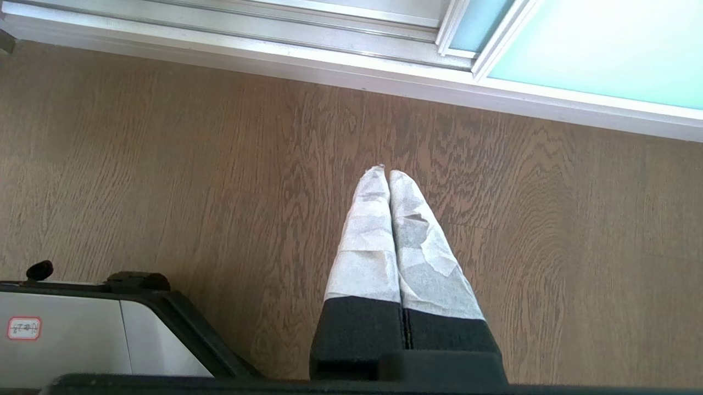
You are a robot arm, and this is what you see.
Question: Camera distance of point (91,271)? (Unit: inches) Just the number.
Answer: 23.8

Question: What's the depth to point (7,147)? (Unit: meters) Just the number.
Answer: 0.630

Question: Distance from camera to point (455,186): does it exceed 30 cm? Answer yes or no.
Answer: Yes

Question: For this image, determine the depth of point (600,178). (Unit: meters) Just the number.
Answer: 0.636

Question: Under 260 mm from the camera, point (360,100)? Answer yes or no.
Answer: No

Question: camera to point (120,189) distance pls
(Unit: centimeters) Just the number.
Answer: 62.3

